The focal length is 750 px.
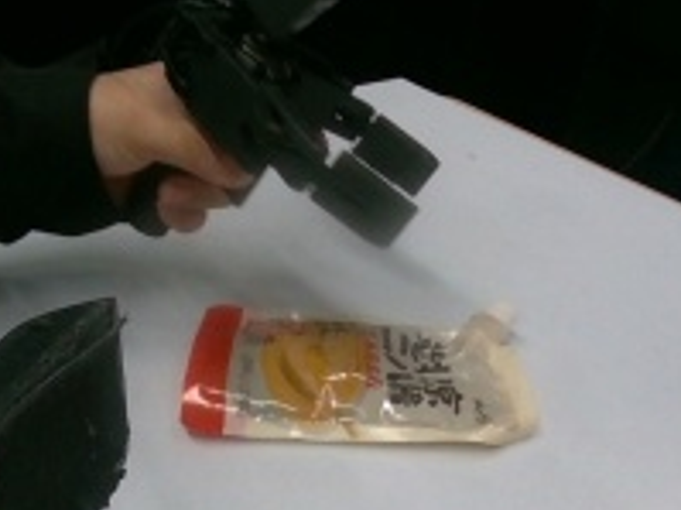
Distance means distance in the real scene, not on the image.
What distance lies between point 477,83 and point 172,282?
145.7 cm

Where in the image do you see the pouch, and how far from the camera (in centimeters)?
(361, 378), 34.6 centimeters

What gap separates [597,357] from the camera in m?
0.400

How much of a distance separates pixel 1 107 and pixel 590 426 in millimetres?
309

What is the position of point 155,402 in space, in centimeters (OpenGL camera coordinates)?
(-8.7, -7.0, -34.8)

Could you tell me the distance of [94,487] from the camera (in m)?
0.083

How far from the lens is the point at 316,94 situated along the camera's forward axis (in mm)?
360

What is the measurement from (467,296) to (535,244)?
86 millimetres

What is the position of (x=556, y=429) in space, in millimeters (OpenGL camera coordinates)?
(103, -83, -348)

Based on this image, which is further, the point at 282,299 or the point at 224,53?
the point at 282,299

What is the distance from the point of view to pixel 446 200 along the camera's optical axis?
55.3cm

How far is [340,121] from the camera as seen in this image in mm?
367

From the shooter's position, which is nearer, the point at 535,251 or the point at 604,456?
the point at 604,456

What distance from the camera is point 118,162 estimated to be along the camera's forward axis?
0.342 meters

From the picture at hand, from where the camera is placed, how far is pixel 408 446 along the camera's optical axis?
334mm

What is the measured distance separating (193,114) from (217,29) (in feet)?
0.120

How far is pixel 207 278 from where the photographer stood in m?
0.441
